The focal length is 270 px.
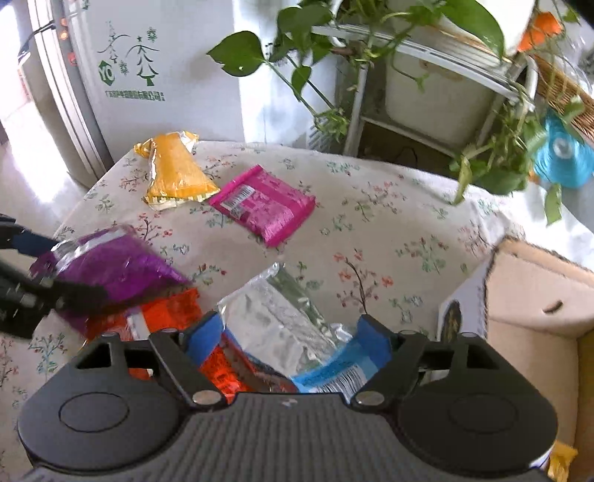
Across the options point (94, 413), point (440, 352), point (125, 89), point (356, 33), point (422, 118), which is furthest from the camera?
point (422, 118)

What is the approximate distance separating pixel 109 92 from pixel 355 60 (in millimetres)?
483

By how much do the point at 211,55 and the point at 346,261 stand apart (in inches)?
9.14

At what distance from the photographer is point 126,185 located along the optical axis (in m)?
0.29

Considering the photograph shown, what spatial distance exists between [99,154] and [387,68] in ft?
2.49

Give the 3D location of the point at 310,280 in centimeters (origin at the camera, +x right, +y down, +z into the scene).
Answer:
(1.7, 2.1, 21.4)

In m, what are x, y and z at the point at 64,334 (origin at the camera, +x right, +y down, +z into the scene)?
(-0.194, 0.070, 0.173)

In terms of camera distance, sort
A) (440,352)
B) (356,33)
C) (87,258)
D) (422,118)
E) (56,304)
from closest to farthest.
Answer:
(440,352), (56,304), (87,258), (356,33), (422,118)

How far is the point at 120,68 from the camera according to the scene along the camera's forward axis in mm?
325

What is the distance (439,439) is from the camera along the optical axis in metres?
0.04

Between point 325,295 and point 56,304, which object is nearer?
point 56,304

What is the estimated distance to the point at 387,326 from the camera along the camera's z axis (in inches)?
7.47

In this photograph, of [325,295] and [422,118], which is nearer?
[325,295]

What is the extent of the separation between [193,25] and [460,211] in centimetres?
37.5

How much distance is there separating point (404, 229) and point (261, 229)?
0.446 ft

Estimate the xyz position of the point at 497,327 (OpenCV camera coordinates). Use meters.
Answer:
(0.168, 0.060, 0.169)

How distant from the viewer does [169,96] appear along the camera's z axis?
0.33 m

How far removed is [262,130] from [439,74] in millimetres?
320

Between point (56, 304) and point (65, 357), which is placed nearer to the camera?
point (56, 304)

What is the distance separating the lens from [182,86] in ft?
1.00

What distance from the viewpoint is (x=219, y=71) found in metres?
0.26

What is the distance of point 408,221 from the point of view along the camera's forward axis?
257 millimetres

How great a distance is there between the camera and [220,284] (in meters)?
0.21
